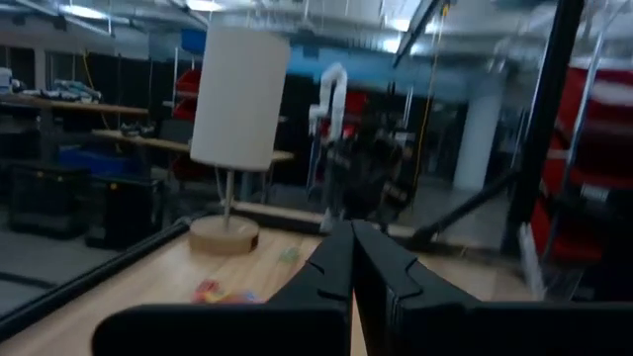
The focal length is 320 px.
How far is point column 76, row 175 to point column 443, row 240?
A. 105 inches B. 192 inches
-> A
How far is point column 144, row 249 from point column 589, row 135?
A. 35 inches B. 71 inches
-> B
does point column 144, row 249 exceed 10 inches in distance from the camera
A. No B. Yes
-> B
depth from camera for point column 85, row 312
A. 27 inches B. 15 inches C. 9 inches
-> B
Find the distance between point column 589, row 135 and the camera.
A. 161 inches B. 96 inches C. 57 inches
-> C
